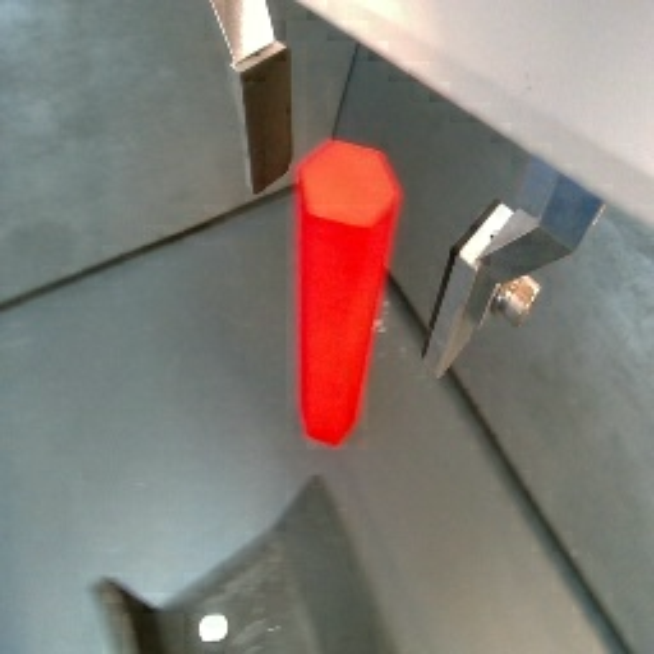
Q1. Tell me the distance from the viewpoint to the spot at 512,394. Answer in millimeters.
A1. About 262 millimeters from the camera.

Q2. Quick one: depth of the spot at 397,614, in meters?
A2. I'd say 0.227 meters.

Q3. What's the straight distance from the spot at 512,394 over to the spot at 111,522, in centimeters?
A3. Best guess: 26.1 centimeters.

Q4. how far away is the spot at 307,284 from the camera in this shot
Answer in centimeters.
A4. 17.5 centimeters.

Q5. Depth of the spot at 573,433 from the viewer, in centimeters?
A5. That's 24.0 centimeters.

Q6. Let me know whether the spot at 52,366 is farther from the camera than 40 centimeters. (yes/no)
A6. No.

